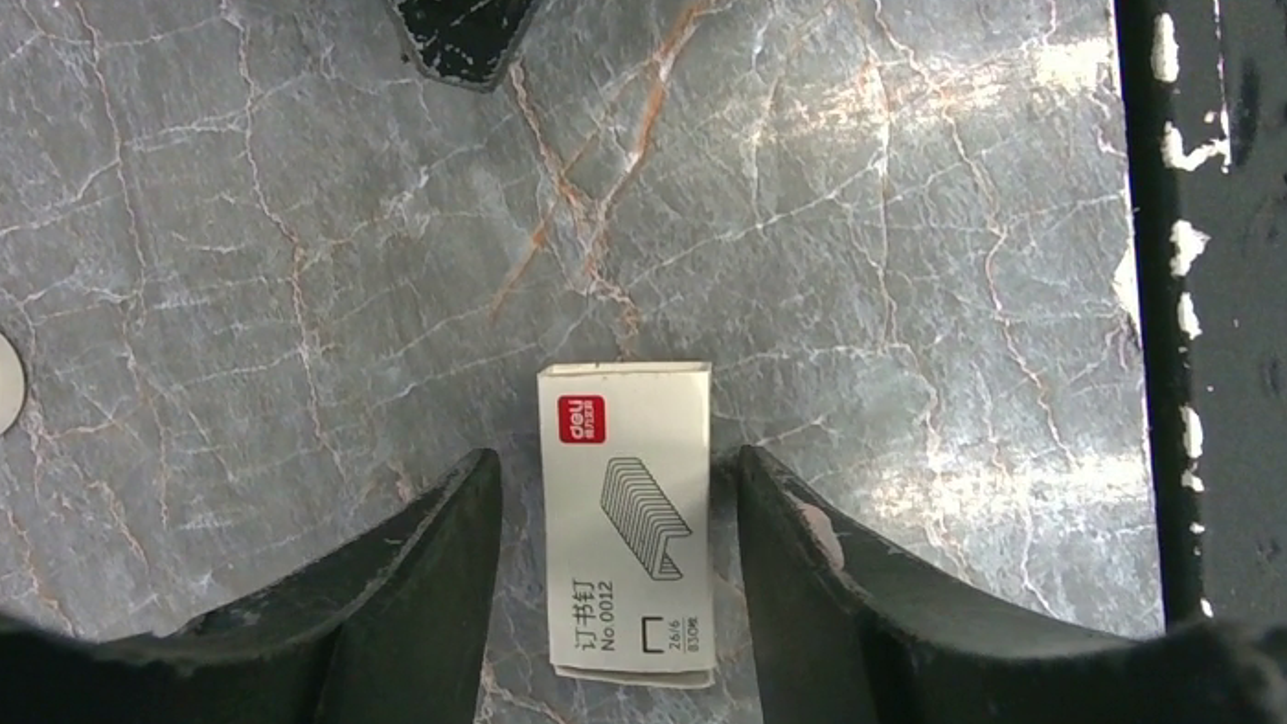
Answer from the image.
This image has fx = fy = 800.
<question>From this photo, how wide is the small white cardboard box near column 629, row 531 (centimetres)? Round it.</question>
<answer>About 3 cm across.</answer>
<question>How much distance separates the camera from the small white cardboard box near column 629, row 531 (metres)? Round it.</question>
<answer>About 0.14 m.</answer>
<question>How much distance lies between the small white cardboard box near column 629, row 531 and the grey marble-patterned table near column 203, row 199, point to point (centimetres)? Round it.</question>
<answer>My estimate is 11 cm.</answer>
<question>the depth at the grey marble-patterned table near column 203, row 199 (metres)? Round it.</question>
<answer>Its depth is about 0.16 m.</answer>
